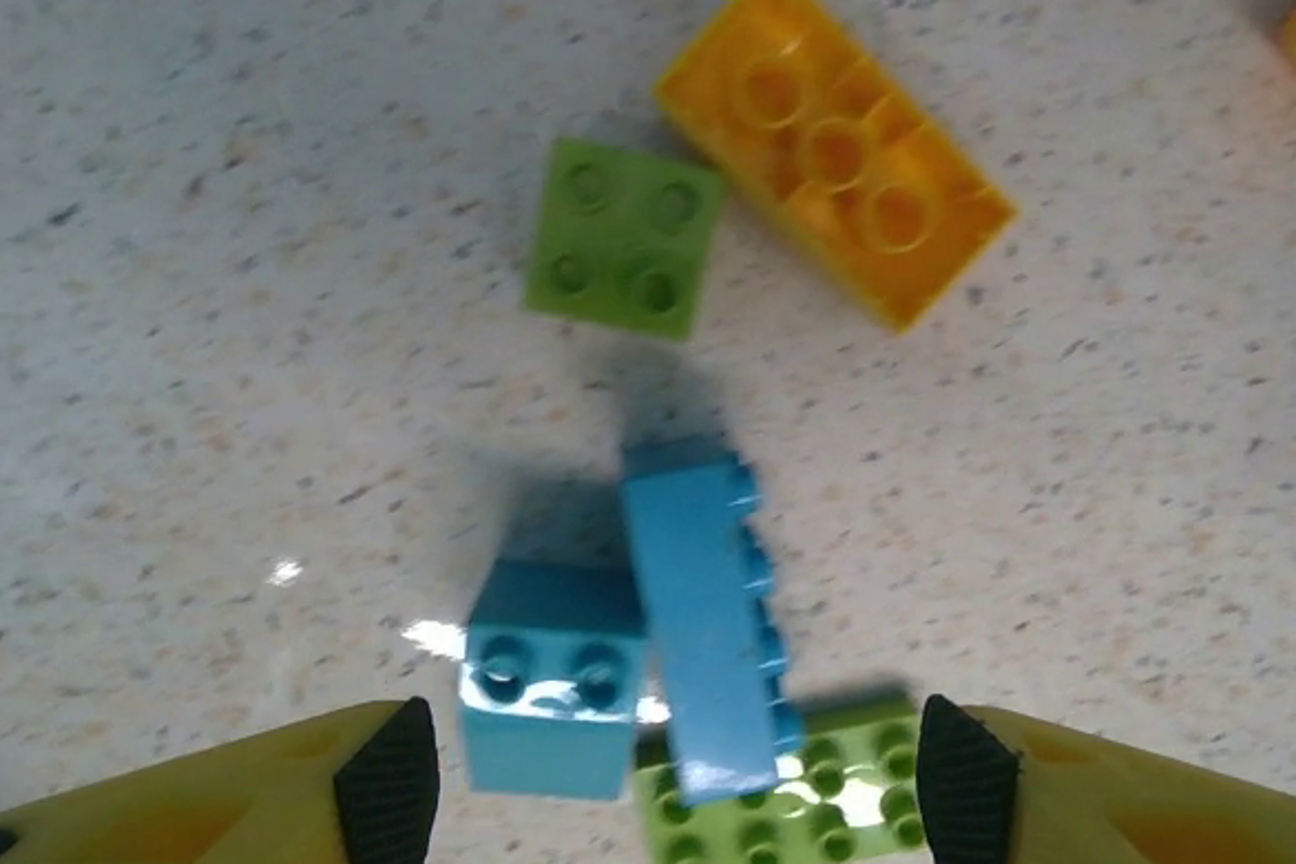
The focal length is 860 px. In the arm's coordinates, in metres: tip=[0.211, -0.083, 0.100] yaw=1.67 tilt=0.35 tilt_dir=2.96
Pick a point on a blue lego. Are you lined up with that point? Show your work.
Blue lego: pixel (551, 670)
Going straight down, the gripper lands at: (647, 581)
Error right in the image ≈ -0.017 m
Error up in the image ≈ -0.013 m
Image right, in the arm's axes = (cos(yaw), sin(yaw)) = (cos(1.67), sin(1.67)) = (-0.099, 0.995)
Image up, in the arm's axes = (-sin(yaw), cos(yaw)) = (-0.995, -0.099)
Move = error right × image right + error up × image up = -0.017 × (-0.099, 0.995) + (-0.013) × (-0.995, -0.099) = (0.015, -0.016) m
New position = tip + move = (0.211, -0.083) + (0.015, -0.016) = (0.226, -0.099) m
Length of the move = √(0.015² + (-0.016)²) = 0.022 m
Lined up (within 0.02 m)? 0.022 ≥ 0.02, so no
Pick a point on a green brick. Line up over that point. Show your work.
Green brick: pixel (626, 217)
Going straight down, the gripper lands at: (647, 581)
Error right in the image ≈ -0.003 m
Error up in the image ≈ 0.064 m
Image right, in the arm's axes = (cos(yaw), sin(yaw)) = (cos(1.67), sin(1.67)) = (-0.099, 0.995)
Image up, in the arm's axes = (-sin(yaw), cos(yaw)) = (-0.995, -0.099)
Move = error right × image right + error up × image up = -0.003 × (-0.099, 0.995) + 0.064 × (-0.995, -0.099) = (-0.063, -0.009) m
New position = tip + move = (0.211, -0.083) + (-0.063, -0.009) = (0.148, -0.092) m
Length of the move = √((-0.063)² + (-0.009)²) = 0.064 m
Lined up already (within 0.02 m)? 0.064 ≥ 0.02, so no
